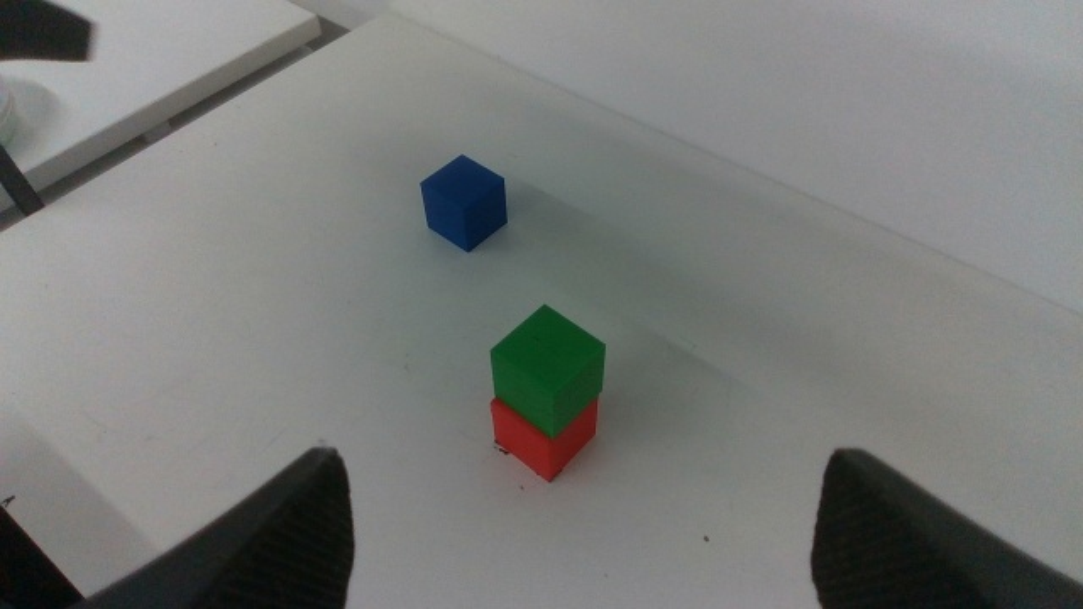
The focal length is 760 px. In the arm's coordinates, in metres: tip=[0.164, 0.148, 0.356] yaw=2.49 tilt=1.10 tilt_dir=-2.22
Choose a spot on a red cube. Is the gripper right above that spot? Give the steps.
Red cube: pixel (544, 450)
Spot straight below the gripper: below the image
Error right in the image ~ -0.005 m
Error up in the image ~ 0.206 m
Image right, in the arm's axes = (cos(yaw), sin(yaw)) = (cos(2.49), sin(2.49)) = (-0.795, 0.606)
Image up, in the arm's axes = (-sin(yaw), cos(yaw)) = (-0.606, -0.795)
Move = error right * image right + error up * image up = -0.005 * (-0.795, 0.606) + 0.206 * (-0.606, -0.795) = (-0.121, -0.167) m
Goal = tip + move = (0.164, 0.148) + (-0.121, -0.167) = (0.043, -0.019) m
Distance to move = sqrt((-0.121)**2 + (-0.167)**2) = 0.206 m
Lined up (within 0.02 m)? 0.206 >= 0.02, so no
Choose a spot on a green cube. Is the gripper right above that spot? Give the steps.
Green cube: pixel (547, 357)
Spot straight below the gripper: below the image
Error right in the image ~ -0.004 m
Error up in the image ~ 0.226 m
Image right, in the arm's axes = (cos(yaw), sin(yaw)) = (cos(2.49), sin(2.49)) = (-0.795, 0.606)
Image up, in the arm's axes = (-sin(yaw), cos(yaw)) = (-0.606, -0.795)
Move = error right * image right + error up * image up = -0.004 * (-0.795, 0.606) + 0.226 * (-0.606, -0.795) = (-0.134, -0.182) m
Goal = tip + move = (0.164, 0.148) + (-0.134, -0.182) = (0.030, -0.034) m
Distance to move = sqrt((-0.134)**2 + (-0.182)**2) = 0.226 m
Lined up (within 0.02 m)? 0.226 >= 0.02, so no
